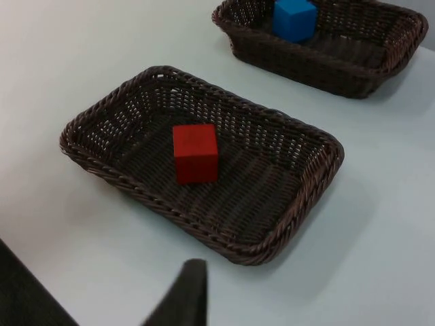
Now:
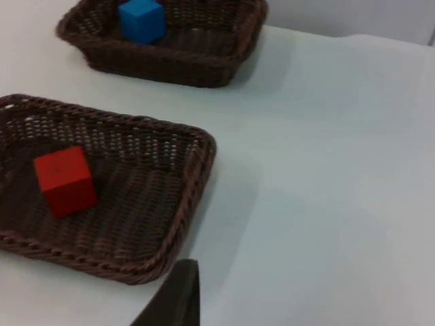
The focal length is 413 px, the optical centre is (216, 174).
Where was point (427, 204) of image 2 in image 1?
out of view
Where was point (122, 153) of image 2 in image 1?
[248, 140]
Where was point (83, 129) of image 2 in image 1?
[219, 110]
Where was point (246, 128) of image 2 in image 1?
[375, 145]
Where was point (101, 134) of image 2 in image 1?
[233, 119]
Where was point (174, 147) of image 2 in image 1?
[299, 147]
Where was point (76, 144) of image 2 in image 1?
[209, 122]
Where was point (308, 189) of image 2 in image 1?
[429, 223]
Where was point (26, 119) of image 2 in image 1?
[171, 91]
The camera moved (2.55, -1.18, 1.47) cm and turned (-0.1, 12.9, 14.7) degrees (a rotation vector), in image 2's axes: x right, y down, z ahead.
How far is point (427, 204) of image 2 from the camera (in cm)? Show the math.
Match in image 1: out of view, so can't triangulate
Depth by eye ≈ 47.5 cm
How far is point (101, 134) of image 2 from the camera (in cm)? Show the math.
Match in image 1: (233, 119)
Lens distortion: small
With the camera's turn undone = (233, 119) rotated by (0.1, -12.9, -14.7) degrees = (125, 127)
Disparity in x = 125 − 101 = 24 px
Pixels from centre = 125 − 216 = -91 px
Depth = (focal length × move right − pixels from centre × move ahead) / disparity = (413 × 2.55 − (-91) × 1.47) / 24 = (1053.15 − (-133.77)) / 24 = 1186.92 / 24 = 49.5 cm
